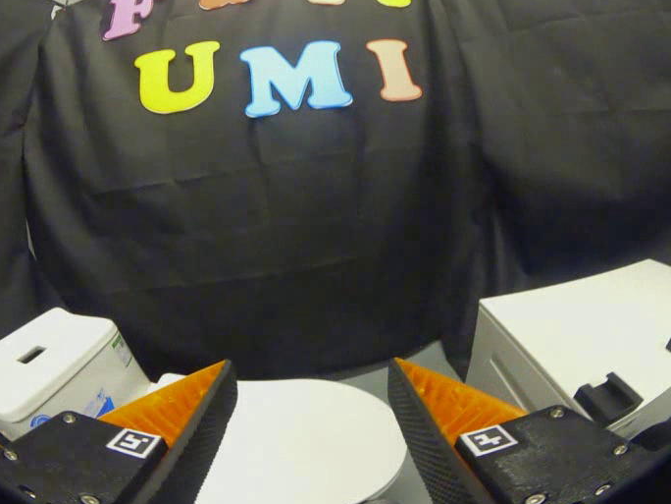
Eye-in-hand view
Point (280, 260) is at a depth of 104.1 cm.
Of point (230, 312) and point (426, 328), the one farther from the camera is point (426, 328).
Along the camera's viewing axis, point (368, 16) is 94.5 cm out.
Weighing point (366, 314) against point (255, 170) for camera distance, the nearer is point (255, 170).
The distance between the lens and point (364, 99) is 99.0 cm.
